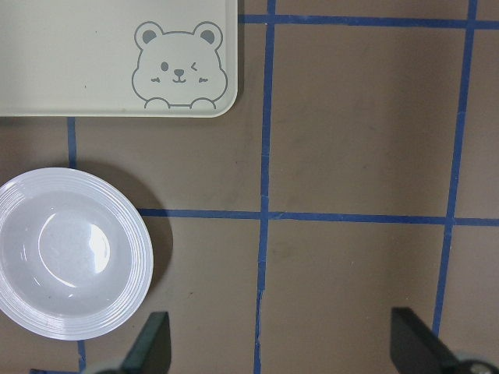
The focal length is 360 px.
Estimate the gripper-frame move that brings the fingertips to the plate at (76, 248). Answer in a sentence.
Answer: Go 0.243 m left, 0.052 m down and 0.311 m forward.
